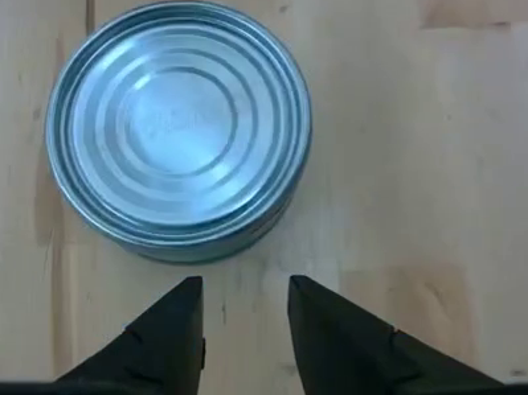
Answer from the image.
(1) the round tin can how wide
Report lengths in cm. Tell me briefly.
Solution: To fit around the round tin can, the fingers should spread 8.1 cm.
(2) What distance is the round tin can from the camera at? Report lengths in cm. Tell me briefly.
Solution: The depth of the round tin can is 13.1 cm.
